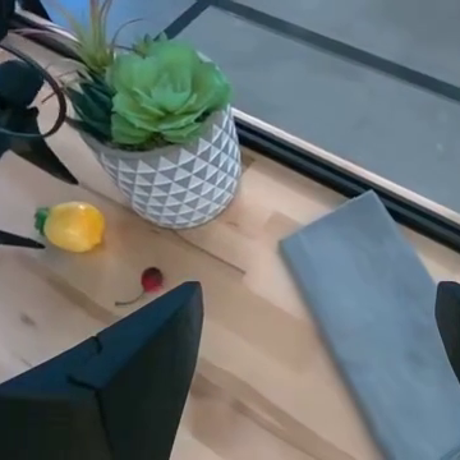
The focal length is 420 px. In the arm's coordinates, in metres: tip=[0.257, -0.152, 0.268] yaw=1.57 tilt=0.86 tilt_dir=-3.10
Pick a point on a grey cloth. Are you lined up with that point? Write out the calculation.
Grey cloth: pixel (366, 285)
Going straight down, the gripper lands at: (319, 406)
Gap right in the picture ≈ 0.046 m
Gap up in the picture ≈ 0.106 m
Picture right, in the arm's axes = (cos(yaw), sin(yaw)) = (cos(1.57), sin(1.57)) = (0.001, 1.000)
Picture up, in the arm's axes = (-sin(yaw), cos(yaw)) = (-1.000, 0.001)
Move = gap right × picture right + gap up × picture up = 0.046 × (0.001, 1.000) + 0.106 × (-1.000, 0.001) = (-0.106, 0.046) m
New position = tip + move = (0.257, -0.152) + (-0.106, 0.046) = (0.151, -0.106) m
Length of the move = √((-0.106)² + 0.046²) = 0.116 m
Lined up (within 0.02 m)? 0.116 ≥ 0.02, so no
